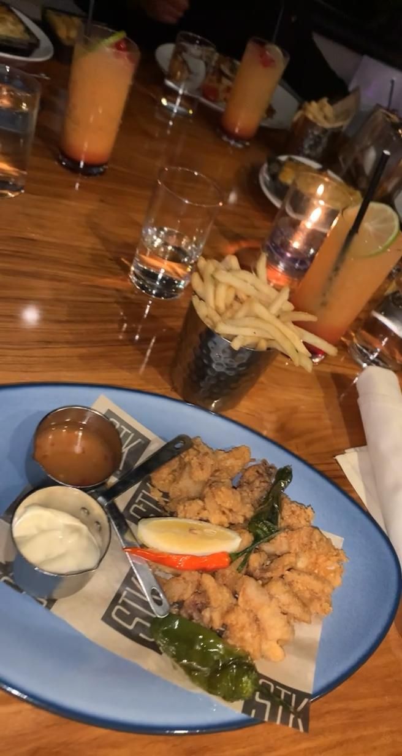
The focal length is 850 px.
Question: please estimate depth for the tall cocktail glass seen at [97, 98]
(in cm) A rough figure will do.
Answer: 78 cm.

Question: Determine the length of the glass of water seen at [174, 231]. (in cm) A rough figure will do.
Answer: 11 cm.

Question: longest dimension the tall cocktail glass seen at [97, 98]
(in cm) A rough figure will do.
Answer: 13 cm.

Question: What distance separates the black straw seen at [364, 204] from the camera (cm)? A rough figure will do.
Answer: 68 cm.

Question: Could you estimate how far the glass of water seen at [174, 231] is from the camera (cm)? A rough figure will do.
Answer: 75 cm.

